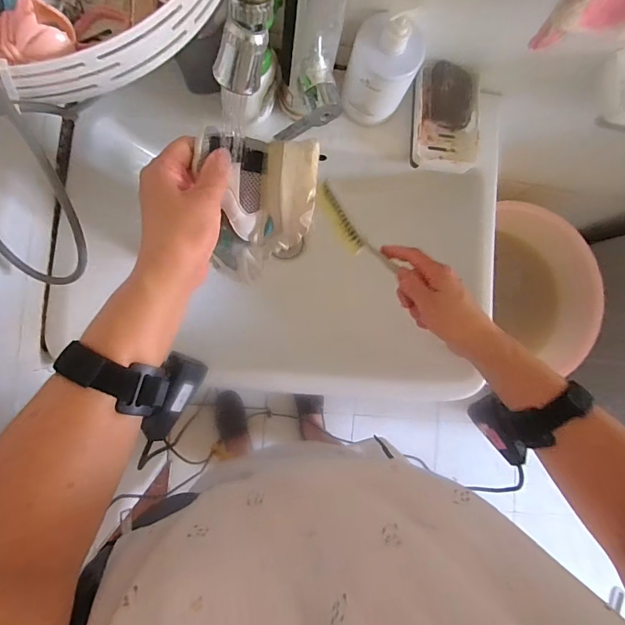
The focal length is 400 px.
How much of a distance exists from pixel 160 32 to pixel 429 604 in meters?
0.46

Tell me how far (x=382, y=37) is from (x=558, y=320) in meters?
0.73

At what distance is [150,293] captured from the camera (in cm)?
28.3

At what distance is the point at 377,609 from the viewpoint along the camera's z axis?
22.9 cm

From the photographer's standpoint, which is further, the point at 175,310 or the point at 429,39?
the point at 429,39

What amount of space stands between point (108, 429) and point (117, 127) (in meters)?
0.45

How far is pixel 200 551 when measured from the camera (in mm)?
280

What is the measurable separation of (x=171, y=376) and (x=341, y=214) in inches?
10.76

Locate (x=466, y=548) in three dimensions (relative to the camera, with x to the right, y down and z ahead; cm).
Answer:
(10.6, 16.2, 27.9)

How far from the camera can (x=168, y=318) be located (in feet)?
0.97

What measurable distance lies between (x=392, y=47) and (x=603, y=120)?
1.041ft

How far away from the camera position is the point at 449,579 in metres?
0.24

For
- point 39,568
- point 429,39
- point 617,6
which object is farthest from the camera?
point 429,39

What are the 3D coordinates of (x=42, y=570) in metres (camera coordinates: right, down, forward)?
(-0.151, 0.144, 0.224)

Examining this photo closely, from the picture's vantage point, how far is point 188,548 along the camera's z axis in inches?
11.25

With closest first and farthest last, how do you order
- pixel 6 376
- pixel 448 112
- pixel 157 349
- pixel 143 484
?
1. pixel 157 349
2. pixel 6 376
3. pixel 448 112
4. pixel 143 484

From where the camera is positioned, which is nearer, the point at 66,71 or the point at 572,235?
the point at 66,71

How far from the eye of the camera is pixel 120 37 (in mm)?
322

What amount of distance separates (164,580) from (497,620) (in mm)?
198

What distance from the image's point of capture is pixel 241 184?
343mm

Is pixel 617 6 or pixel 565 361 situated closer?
pixel 617 6

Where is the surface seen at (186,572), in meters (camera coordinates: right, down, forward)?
(-0.082, 0.169, 0.262)

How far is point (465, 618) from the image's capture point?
0.22m
